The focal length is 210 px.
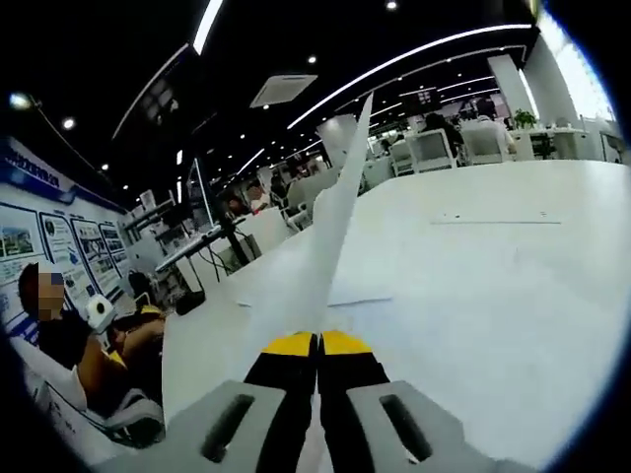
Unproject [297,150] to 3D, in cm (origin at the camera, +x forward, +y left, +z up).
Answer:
(529.9, 51.2, 243.6)

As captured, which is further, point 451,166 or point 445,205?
point 451,166

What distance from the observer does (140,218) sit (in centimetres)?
334.8

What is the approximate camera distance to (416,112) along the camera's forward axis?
2223mm

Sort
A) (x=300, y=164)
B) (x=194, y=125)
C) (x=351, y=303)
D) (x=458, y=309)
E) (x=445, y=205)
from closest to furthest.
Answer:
(x=458, y=309)
(x=351, y=303)
(x=445, y=205)
(x=194, y=125)
(x=300, y=164)

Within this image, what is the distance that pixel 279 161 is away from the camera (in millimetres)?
5220

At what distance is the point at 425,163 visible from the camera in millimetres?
1873

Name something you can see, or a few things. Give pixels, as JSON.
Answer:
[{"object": "seated person", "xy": [89, 345]}]

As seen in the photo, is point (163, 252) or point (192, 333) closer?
point (192, 333)

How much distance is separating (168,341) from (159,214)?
4.794 metres

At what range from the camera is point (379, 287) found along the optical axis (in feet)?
0.888

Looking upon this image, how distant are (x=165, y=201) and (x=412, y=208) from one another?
493.9 cm

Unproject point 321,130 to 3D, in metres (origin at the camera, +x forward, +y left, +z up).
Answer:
(5.224, -0.165, 3.032)

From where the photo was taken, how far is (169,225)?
12.613 feet

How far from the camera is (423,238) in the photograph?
1.101ft

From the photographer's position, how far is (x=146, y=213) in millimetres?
3423

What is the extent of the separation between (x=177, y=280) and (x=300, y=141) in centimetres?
463.9

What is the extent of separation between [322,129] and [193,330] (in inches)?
231.76
